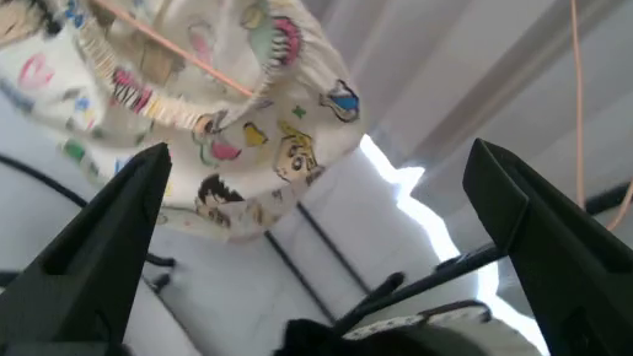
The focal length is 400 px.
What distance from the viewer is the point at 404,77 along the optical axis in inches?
47.65

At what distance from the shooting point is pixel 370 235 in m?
1.266

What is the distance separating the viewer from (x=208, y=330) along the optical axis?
1.038 meters

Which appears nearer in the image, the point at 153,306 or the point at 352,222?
the point at 153,306

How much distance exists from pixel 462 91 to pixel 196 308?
923mm

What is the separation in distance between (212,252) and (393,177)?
0.649 metres

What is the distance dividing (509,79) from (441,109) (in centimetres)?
21.7

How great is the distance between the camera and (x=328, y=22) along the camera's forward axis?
131.6cm

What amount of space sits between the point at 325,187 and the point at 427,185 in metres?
0.333

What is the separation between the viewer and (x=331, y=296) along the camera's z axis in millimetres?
1158

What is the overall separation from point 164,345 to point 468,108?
93.7cm

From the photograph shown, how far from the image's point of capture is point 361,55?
1298 millimetres

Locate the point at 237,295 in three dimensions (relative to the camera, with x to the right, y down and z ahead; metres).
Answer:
(-0.217, 0.322, 1.092)

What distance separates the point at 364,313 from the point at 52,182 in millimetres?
943

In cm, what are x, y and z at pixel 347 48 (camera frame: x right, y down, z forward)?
(10.2, -43.7, 132.3)

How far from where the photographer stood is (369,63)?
1281mm

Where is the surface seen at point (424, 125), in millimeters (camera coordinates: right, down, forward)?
(329, -162, 1231)

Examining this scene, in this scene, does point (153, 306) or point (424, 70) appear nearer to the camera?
point (153, 306)

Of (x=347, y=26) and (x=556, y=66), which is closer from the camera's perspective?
(x=556, y=66)

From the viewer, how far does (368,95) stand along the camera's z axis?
1.336 m

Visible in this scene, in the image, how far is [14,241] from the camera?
966 millimetres
